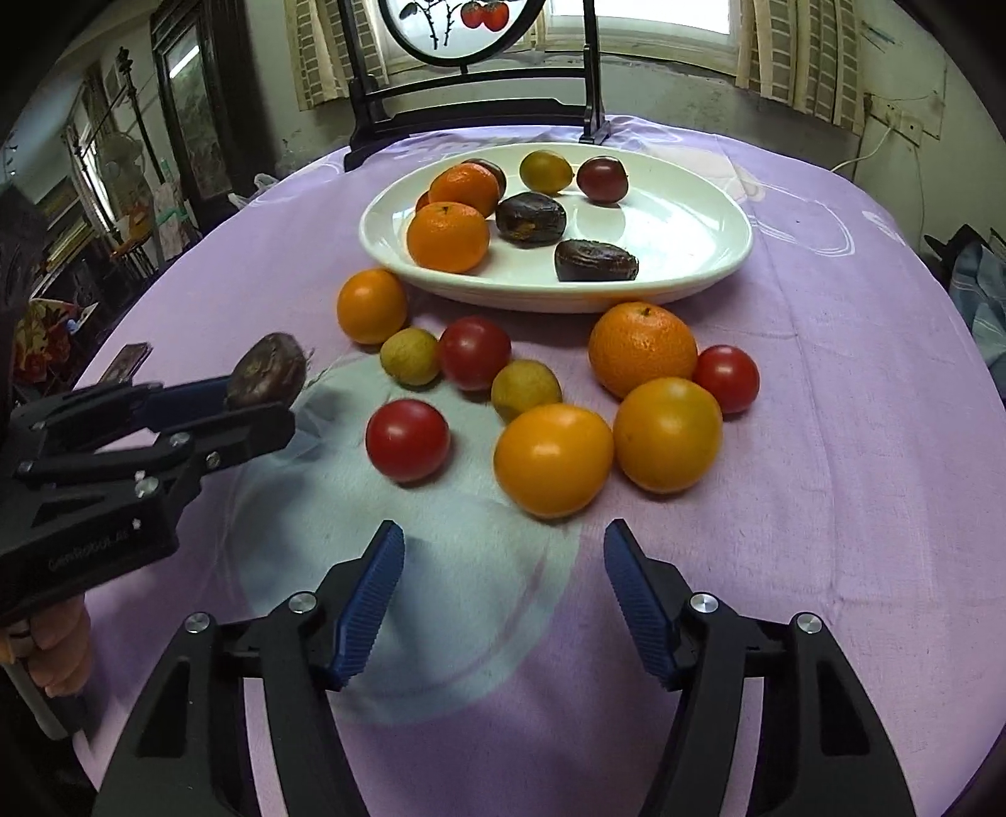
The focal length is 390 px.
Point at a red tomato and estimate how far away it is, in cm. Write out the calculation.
Location: (407, 438)
Opposite edges: (368, 453), (448, 426)
Apparent size = √((448 − 368)² + (453 − 426)²) = 84 px
Real size ≈ 3.0 cm
Depth = focal length × real size / apparent size = 390 × 3.0 / 84 = 13.9 cm
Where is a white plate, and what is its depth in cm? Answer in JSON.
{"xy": [686, 230], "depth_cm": 22.2}
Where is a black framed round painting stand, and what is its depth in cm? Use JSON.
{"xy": [407, 123], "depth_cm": 43.1}
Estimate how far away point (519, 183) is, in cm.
28.0
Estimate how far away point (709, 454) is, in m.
0.11
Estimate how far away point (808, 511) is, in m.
0.11
